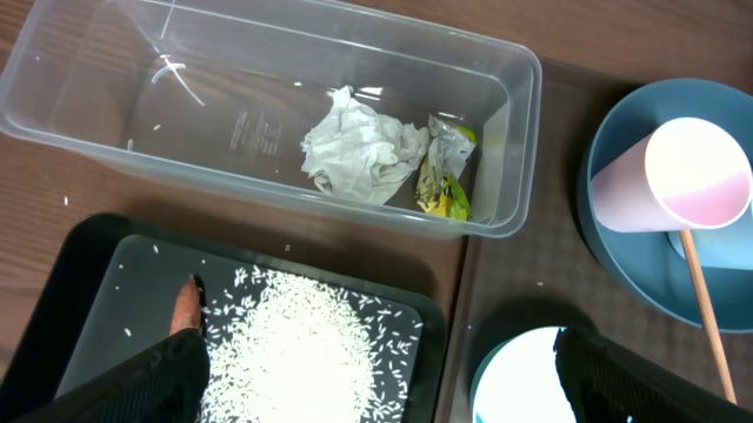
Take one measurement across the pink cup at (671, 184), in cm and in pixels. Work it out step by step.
Real size ≈ 7.4 cm
Endpoints: (669, 121), (674, 230)
Apparent size = √((674 − 669)² + (230 − 121)²) = 109 px
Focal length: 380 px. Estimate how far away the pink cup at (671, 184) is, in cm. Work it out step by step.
Distance = focal length × real size / apparent size = 380 × 7.4 / 109 = 25.8 cm
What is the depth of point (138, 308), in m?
0.287
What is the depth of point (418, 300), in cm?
27.8
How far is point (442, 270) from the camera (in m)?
0.314
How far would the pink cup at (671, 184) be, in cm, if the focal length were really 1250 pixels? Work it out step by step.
Distance = focal length × real size / apparent size = 1250 × 7.4 / 109 = 84.9 cm
